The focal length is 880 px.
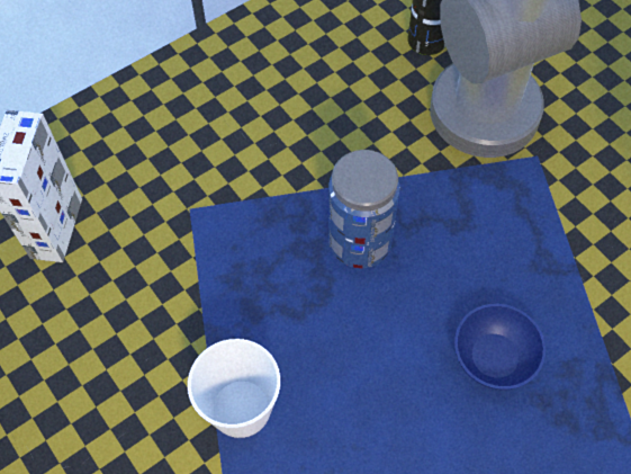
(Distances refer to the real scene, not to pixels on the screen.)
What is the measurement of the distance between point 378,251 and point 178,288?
23.3 centimetres

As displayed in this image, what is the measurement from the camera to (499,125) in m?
1.07

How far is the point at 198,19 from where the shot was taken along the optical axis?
7.503ft

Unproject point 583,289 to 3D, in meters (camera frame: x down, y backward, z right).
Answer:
(0.061, -1.004, 0.308)

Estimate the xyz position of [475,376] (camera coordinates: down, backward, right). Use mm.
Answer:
(146, -920, 168)

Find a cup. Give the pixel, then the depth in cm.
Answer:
[234, 386], 94.9 cm

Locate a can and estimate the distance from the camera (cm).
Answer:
[427,3], 108.5 cm

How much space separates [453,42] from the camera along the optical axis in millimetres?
991

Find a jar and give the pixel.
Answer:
(362, 208)

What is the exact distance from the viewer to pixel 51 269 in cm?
102.4

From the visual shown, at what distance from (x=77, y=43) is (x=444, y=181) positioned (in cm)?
156.2

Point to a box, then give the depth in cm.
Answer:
(33, 185), 91.5 cm

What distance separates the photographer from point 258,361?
0.91 m

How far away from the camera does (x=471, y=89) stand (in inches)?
40.90

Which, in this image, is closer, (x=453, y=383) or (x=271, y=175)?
(x=453, y=383)

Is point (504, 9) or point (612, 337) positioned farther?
point (612, 337)

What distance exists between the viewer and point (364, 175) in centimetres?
91.0

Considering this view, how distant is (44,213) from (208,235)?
189mm

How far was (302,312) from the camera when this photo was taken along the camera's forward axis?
39.13 inches

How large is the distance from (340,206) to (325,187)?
0.16 m
